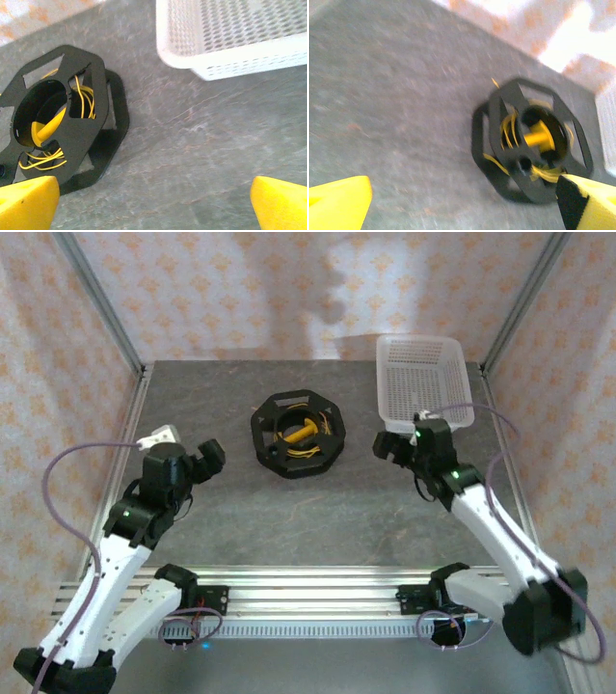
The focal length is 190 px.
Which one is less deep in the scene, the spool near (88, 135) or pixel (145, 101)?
the spool near (88, 135)
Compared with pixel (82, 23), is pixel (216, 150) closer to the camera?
yes
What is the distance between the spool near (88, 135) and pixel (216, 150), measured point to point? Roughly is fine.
18 cm
